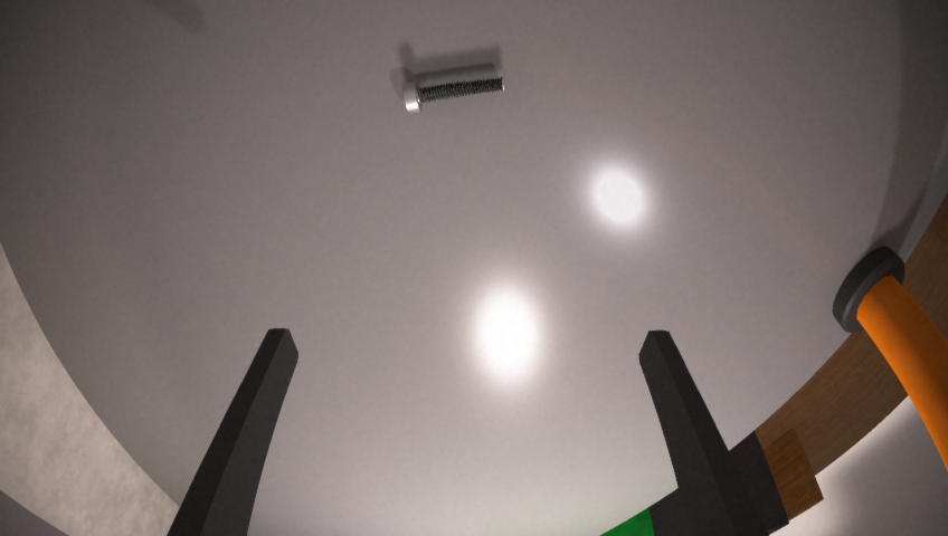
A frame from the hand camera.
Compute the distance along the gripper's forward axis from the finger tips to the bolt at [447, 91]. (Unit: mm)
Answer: Around 118 millimeters forward.
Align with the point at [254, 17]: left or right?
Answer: That's left.
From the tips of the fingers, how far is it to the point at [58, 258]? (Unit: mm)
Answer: That's about 429 millimeters.
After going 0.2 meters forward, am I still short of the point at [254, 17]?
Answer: nope
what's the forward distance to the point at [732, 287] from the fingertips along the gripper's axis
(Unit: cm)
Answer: Around 12.6 centimeters to go.
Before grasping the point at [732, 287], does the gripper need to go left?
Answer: nope
